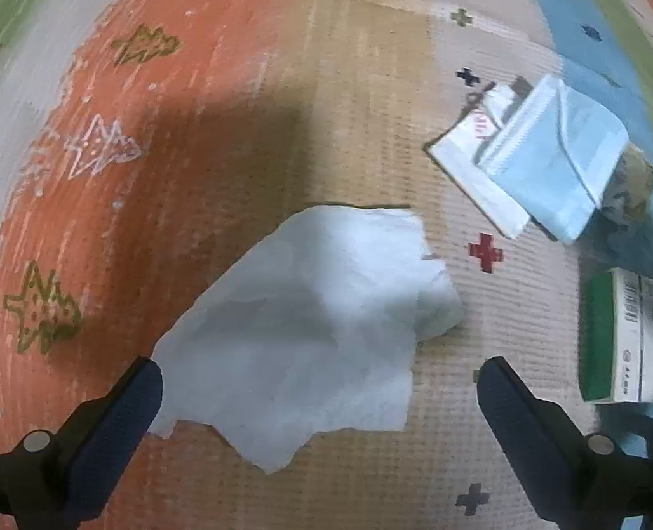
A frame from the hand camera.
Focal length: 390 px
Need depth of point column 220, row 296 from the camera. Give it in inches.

~5.1 in

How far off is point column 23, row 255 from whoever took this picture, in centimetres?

~13.4 cm

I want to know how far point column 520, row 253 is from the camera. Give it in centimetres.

~17.9 cm

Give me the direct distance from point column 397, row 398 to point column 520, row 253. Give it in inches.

~3.8 in

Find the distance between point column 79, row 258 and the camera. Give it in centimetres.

~13.9 cm

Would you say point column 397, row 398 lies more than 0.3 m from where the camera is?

No

